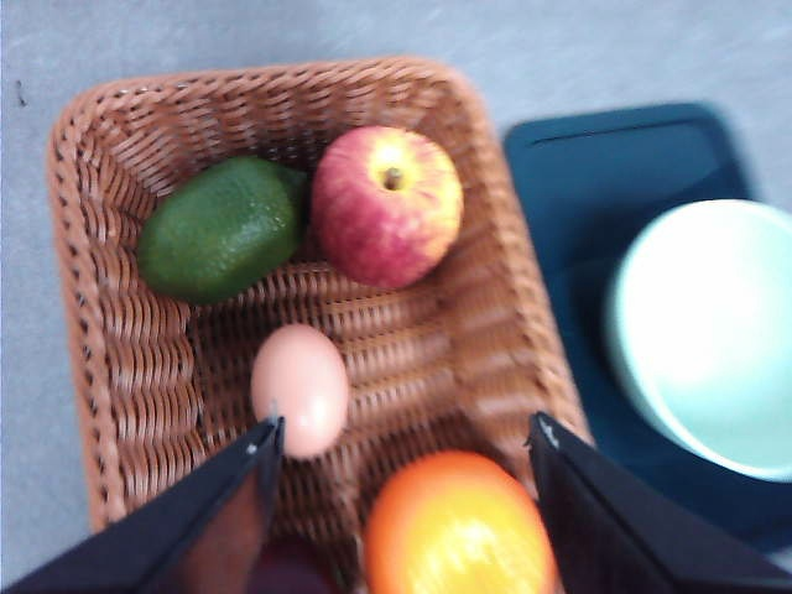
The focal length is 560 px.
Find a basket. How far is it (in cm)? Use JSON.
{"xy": [452, 355], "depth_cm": 29.7}
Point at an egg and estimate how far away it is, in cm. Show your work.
Location: (298, 383)
Edge pixels: (300, 324), (300, 458)
Apparent span = 458 - 324 = 134 px
Actual span: about 5.9 cm
Distance = focal length * actual span / apparent span = 560 * 5.9 / 134 = 24.7 cm
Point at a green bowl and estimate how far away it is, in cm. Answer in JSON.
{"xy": [699, 300], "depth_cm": 33.4}
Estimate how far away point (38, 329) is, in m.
0.276
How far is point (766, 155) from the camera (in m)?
0.378
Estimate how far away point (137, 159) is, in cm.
26.5
